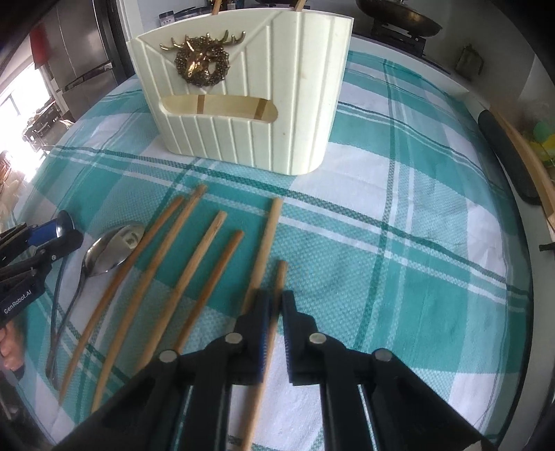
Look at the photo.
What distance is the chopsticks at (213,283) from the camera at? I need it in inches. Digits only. 5.0
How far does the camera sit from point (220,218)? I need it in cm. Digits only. 14.5
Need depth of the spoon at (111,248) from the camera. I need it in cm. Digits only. 13.4
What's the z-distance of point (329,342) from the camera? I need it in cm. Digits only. 7.0
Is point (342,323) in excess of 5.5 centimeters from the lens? yes
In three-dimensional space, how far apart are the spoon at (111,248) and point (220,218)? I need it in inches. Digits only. 3.8
